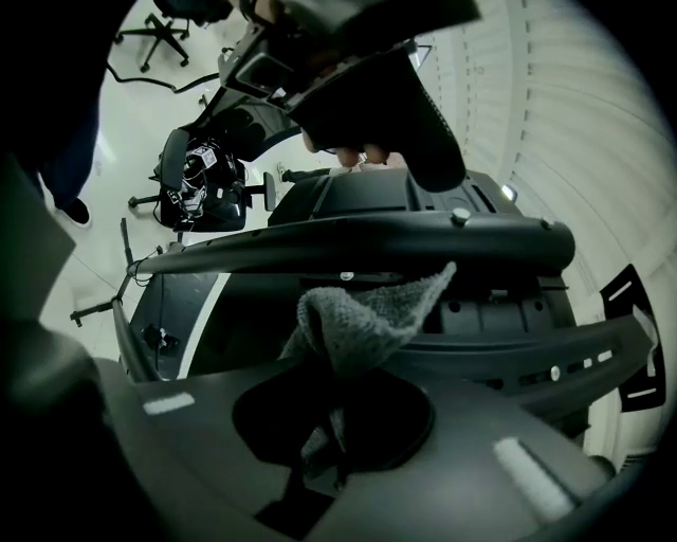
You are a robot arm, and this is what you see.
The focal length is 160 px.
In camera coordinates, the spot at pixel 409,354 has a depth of 4 inches.
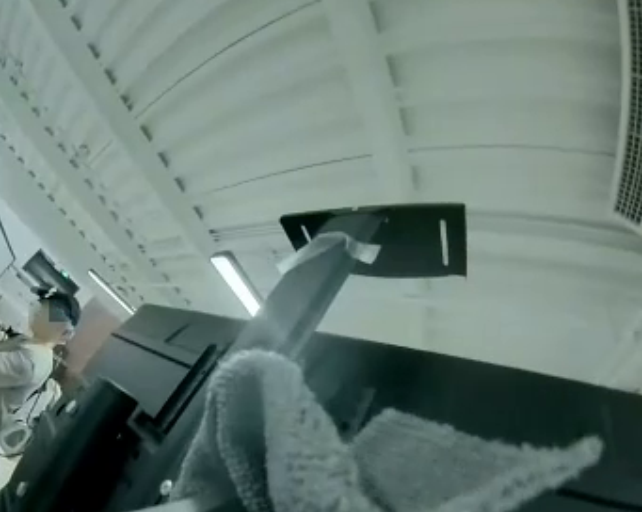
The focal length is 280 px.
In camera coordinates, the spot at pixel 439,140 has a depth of 50 inches.
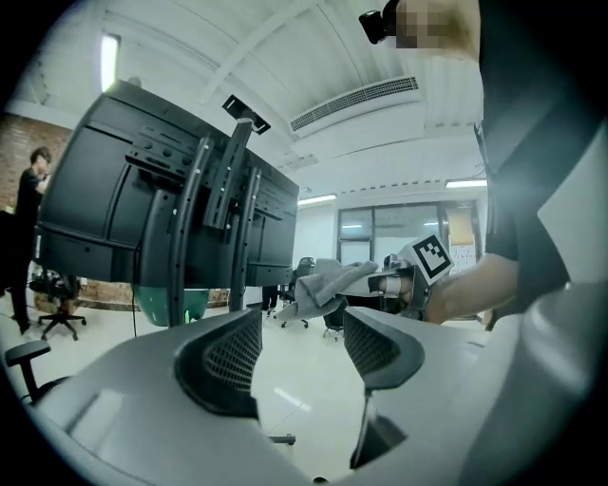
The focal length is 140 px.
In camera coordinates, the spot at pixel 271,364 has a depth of 49 inches.
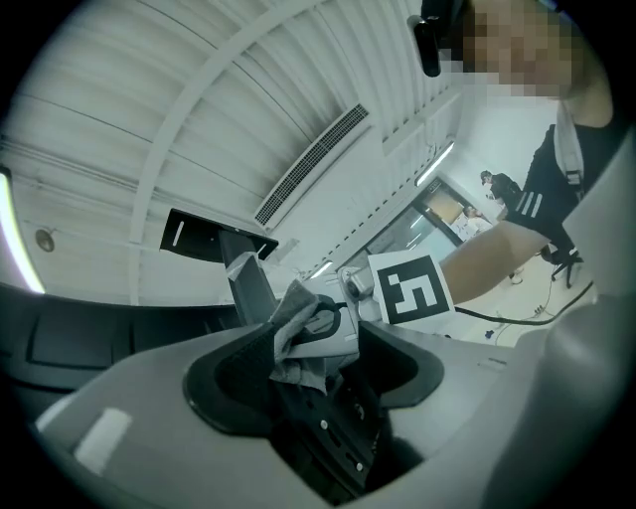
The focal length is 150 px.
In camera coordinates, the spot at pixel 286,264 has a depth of 104 inches.
